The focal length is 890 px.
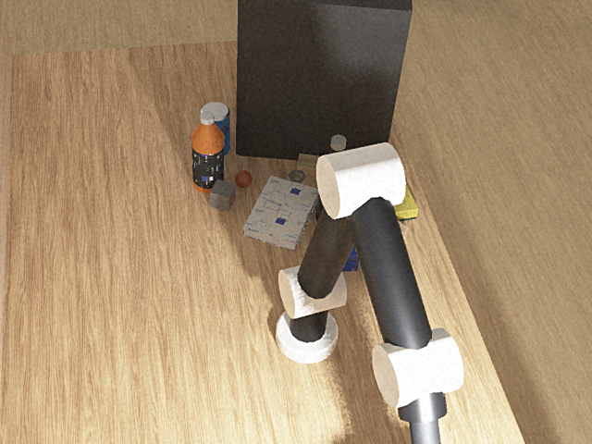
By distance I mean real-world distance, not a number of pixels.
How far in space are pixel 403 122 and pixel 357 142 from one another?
1.30 m

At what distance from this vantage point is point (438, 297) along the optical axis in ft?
5.99

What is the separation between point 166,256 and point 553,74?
2.23 m

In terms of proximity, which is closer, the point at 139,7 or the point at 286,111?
the point at 286,111

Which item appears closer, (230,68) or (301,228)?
(301,228)

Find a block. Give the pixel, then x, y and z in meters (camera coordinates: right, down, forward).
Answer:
[223, 195], at (-0.158, -0.057, 1.924)

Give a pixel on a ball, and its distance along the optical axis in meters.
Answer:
[243, 178], 1.978 meters

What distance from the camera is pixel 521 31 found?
3730mm

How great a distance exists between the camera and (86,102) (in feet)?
7.13

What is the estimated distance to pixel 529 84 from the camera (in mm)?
3487

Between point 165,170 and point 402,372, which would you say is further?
point 165,170

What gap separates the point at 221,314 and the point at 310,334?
20.1cm

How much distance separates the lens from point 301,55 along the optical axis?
1.86 metres

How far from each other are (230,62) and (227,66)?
0.061 ft

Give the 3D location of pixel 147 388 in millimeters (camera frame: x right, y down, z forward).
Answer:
(-275, 307, 1638)

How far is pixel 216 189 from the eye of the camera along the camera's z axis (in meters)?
1.94

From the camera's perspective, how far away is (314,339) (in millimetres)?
1679

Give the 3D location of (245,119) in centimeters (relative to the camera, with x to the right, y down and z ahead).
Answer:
(-11.4, -23.0, 199.5)

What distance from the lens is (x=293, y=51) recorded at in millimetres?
1851
